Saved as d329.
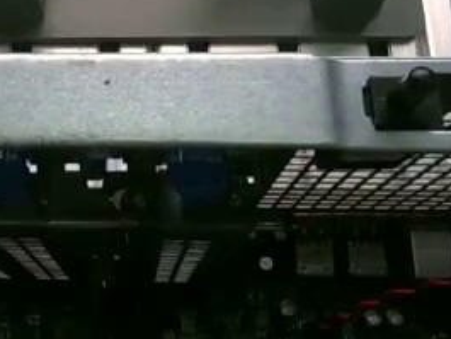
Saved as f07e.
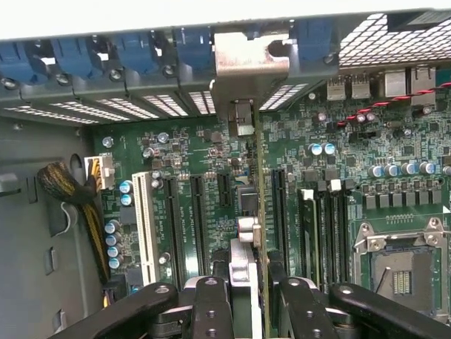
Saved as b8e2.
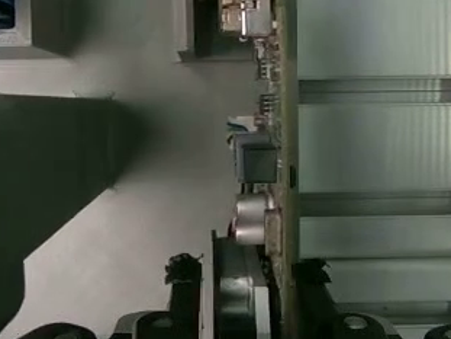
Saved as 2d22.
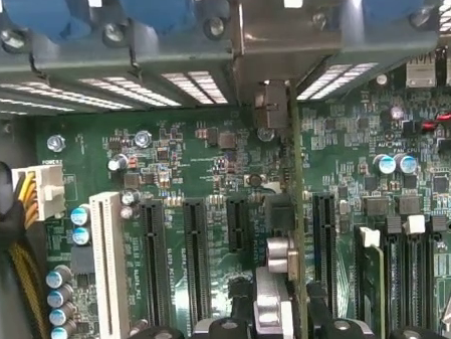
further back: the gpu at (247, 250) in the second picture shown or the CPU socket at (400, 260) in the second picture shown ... the CPU socket
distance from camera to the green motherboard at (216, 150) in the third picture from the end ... 221 millimeters
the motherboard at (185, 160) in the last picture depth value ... 190 millimeters
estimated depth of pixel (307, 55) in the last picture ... 83 millimeters
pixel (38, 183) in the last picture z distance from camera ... 171 millimeters
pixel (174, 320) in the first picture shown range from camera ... 246 millimeters
